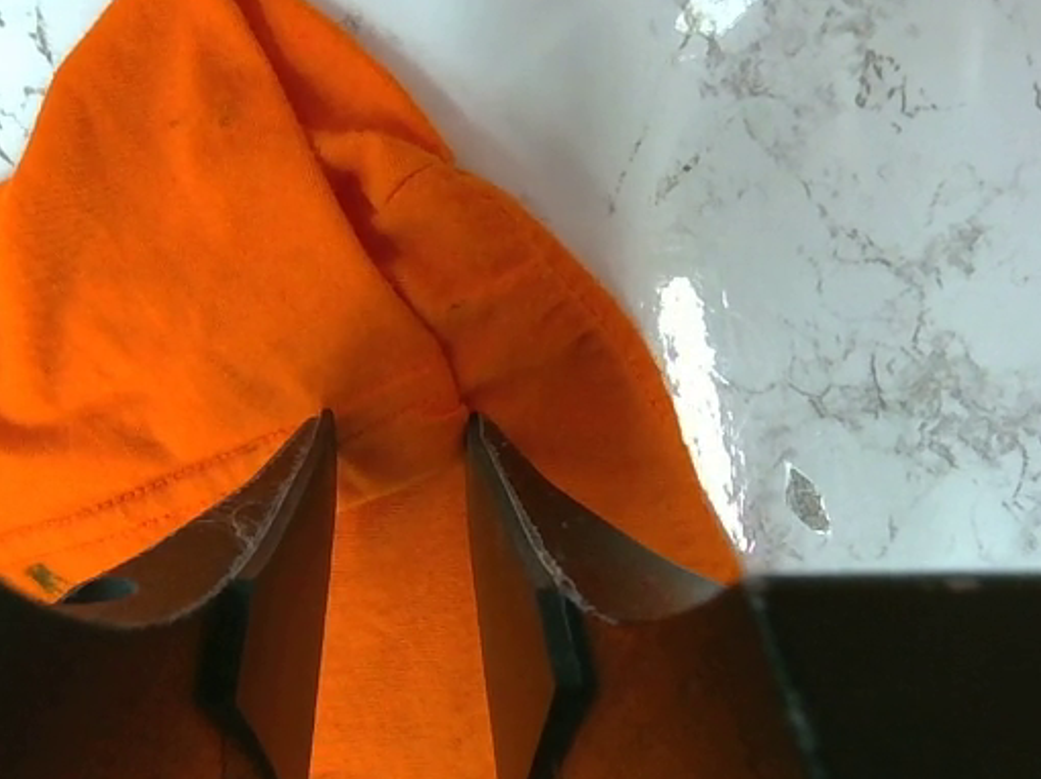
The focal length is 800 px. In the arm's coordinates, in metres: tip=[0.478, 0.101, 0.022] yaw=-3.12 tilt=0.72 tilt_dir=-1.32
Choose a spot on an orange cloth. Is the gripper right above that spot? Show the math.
Orange cloth: pixel (233, 241)
Spot straight below the gripper: (398, 445)
Gap right in the picture ≈ -0.030 m
Gap up in the picture ≈ 0.039 m
Picture right, in the arm's axes = (cos(yaw), sin(yaw)) = (cos(-3.12), sin(-3.12)) = (-1.000, -0.022)
Picture up, in the arm's axes = (-sin(yaw), cos(yaw)) = (0.022, -1.000)
Move = gap right × picture right + gap up × picture up = -0.030 × (-1.000, -0.022) + 0.039 × (0.022, -1.000) = (0.031, -0.038) m
Goal = tip + move = (0.478, 0.101) + (0.031, -0.038) = (0.509, 0.063) m
Distance to move = √(0.031² + (-0.038)²) = 0.049 m
Lined up (within 0.02 m)? 0.049 ≥ 0.02, so no
